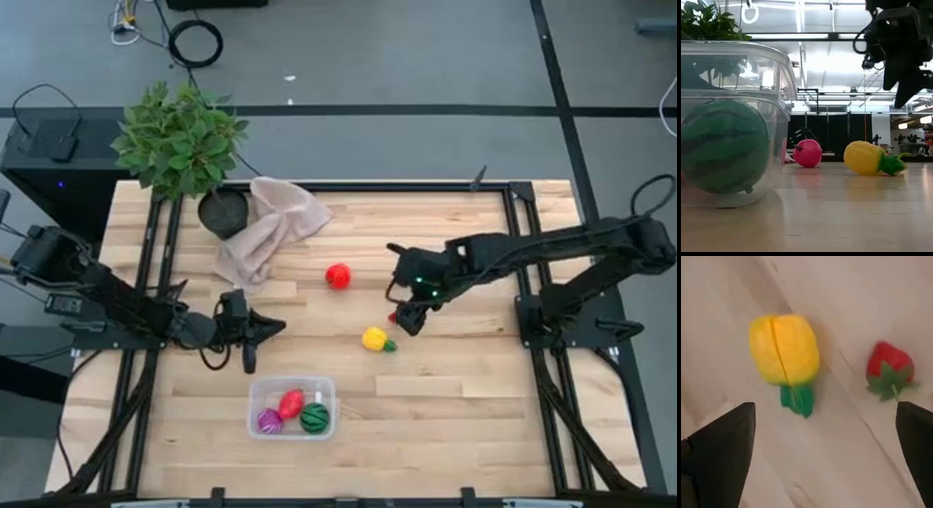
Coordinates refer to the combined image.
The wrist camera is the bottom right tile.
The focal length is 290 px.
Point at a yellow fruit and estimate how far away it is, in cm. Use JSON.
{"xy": [784, 351], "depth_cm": 19.3}
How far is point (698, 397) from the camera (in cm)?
27.1
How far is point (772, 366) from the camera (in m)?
0.197
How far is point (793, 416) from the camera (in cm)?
24.0
